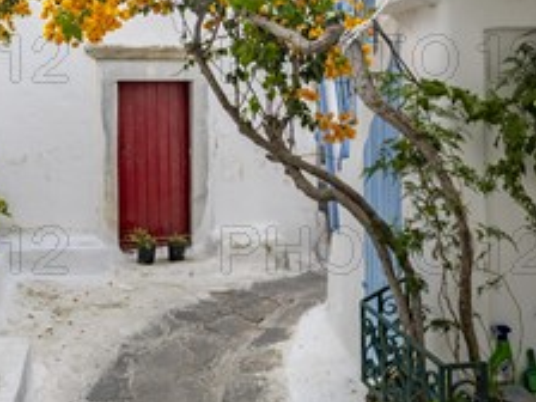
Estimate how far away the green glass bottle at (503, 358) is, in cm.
369.0
